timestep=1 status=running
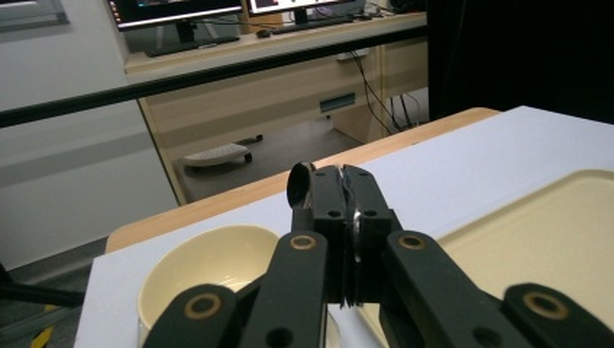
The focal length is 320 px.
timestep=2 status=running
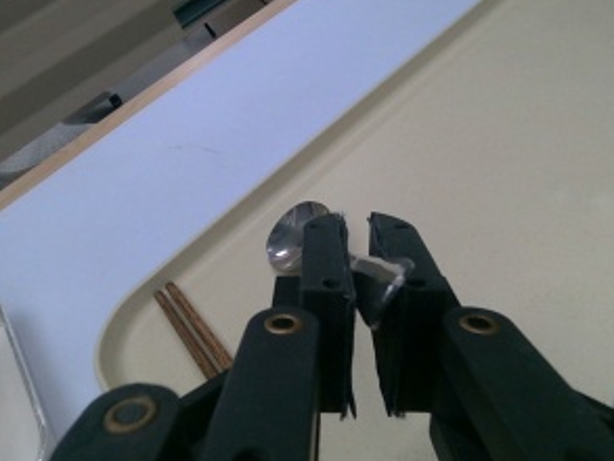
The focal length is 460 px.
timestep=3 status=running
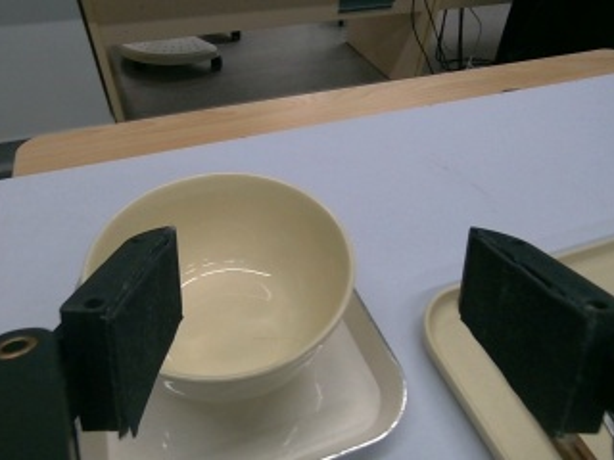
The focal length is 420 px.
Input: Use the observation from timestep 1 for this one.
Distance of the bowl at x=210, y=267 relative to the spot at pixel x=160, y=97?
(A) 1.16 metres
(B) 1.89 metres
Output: A
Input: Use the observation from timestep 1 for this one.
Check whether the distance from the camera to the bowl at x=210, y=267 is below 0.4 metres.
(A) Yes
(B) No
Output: A
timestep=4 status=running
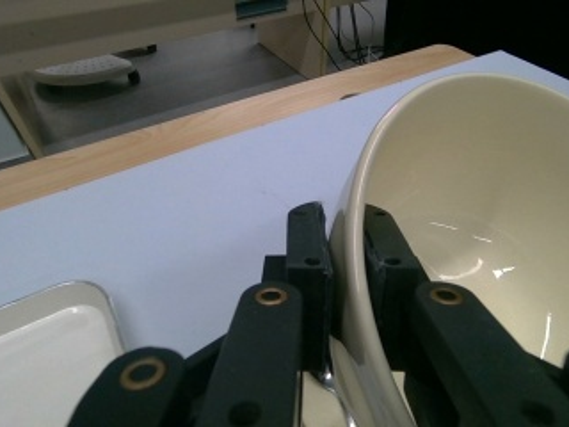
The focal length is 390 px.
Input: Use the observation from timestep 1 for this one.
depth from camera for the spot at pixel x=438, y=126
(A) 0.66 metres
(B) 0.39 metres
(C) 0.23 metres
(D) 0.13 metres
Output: A
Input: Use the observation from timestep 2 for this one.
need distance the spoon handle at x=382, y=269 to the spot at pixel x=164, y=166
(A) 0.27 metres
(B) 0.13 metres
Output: A
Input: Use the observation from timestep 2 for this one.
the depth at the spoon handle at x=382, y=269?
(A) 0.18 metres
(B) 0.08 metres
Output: B
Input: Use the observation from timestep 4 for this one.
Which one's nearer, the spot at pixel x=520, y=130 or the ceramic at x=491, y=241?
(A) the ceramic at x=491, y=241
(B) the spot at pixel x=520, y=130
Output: B
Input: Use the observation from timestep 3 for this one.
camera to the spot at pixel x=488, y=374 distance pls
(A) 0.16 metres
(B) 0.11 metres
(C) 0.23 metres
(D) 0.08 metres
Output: C
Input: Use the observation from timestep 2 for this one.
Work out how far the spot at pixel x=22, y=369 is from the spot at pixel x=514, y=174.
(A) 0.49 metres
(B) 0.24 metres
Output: B
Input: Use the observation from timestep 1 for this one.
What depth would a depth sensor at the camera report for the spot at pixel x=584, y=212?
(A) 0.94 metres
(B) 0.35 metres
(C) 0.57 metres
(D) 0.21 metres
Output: B
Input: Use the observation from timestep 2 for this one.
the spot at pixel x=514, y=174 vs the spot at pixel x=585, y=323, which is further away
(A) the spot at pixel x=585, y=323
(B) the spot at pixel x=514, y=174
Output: B
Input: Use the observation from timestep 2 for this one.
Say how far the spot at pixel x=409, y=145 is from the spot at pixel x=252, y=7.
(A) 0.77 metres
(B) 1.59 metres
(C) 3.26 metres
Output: B
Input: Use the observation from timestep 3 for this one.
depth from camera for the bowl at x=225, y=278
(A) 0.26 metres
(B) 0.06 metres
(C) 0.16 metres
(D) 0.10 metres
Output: A
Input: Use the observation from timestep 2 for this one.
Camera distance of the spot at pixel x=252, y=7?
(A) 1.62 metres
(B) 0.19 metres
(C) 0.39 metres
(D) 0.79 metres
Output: A
